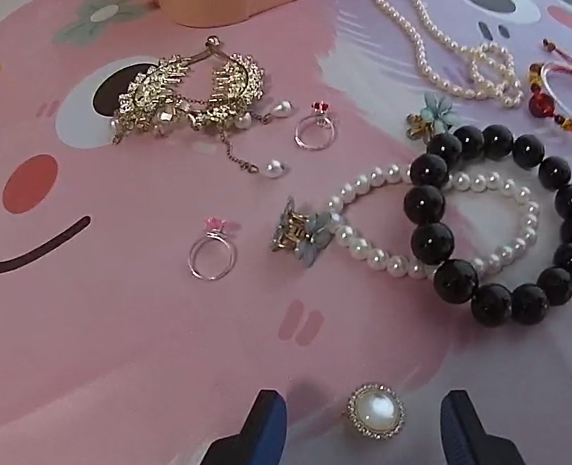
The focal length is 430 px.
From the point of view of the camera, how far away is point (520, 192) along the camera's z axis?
163mm

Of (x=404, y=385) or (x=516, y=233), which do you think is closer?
(x=404, y=385)

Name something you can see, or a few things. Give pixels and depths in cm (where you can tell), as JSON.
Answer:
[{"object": "gold hair comb", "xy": [180, 98]}, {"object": "black bead bracelet", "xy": [500, 218]}, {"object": "pearl necklace", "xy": [447, 46]}, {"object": "round pearl ring", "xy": [375, 412]}, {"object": "white pearl bracelet", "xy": [377, 256]}, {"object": "cartoon table mat", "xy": [26, 333], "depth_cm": 14.9}]

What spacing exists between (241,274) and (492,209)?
10.5 centimetres

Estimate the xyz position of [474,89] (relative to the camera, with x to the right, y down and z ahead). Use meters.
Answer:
(0.095, -0.078, 0.202)

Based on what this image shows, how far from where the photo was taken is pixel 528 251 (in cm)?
15.4

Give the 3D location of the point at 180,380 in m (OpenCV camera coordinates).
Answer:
(-0.037, 0.049, 0.138)

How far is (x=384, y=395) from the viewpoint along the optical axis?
0.429ft

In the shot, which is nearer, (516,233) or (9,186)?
(516,233)

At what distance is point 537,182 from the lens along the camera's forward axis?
6.73 inches

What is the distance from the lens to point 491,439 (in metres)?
0.08

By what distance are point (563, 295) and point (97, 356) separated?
0.17 metres

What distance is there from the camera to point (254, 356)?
141 mm

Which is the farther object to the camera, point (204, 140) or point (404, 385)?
point (204, 140)

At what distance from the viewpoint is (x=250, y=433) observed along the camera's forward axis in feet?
0.31

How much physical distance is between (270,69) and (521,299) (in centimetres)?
16.1

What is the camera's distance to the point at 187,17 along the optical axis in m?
0.23

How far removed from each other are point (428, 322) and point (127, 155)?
0.485 feet
